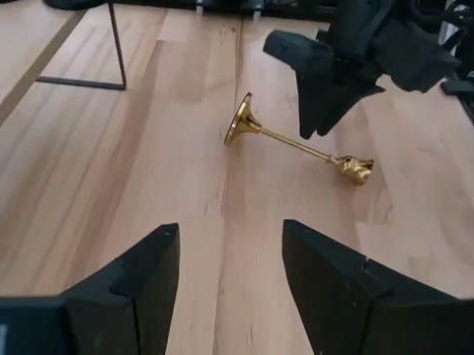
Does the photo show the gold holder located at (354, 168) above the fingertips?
yes
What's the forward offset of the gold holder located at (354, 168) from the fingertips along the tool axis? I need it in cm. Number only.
24.1
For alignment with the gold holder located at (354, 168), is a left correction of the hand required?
no
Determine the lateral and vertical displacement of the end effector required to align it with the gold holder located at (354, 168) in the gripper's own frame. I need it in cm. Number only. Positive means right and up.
15.5, -5.2
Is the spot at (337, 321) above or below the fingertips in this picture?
below
